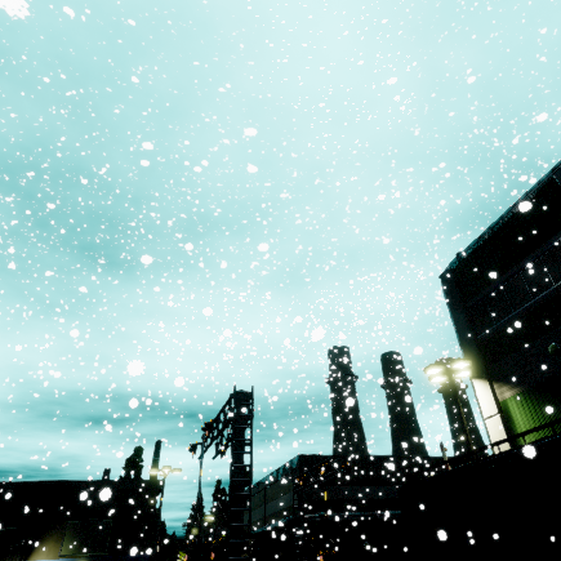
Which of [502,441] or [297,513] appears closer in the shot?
[502,441]

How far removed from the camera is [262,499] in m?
46.9

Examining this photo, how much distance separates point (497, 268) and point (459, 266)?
260 centimetres

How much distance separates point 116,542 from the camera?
41.2 metres

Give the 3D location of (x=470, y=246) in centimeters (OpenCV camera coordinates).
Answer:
(1031, -187, 2160)

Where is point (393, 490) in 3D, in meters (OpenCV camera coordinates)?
(10.70, 19.23, 39.92)

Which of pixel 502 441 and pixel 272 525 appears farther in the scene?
pixel 272 525

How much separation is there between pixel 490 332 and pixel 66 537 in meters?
40.9

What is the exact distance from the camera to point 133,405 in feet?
26.9

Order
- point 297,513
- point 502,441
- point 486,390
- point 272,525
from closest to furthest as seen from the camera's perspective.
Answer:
point 502,441 < point 486,390 < point 297,513 < point 272,525

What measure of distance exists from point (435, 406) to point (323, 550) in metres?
26.8

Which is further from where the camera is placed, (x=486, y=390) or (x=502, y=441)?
(x=486, y=390)

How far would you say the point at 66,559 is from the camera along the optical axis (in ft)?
130

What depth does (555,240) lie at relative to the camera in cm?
1589

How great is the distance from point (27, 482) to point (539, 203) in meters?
46.1

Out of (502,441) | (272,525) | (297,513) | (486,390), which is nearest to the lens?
(502,441)

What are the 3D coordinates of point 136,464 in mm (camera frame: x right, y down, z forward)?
(-21192, 26990, 66563)

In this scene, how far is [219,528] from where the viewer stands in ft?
228

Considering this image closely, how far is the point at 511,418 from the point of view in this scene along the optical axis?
1719 cm

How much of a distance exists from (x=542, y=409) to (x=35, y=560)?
139 feet

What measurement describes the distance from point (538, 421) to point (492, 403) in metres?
2.16

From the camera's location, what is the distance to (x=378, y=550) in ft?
121

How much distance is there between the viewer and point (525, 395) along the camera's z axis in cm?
1663
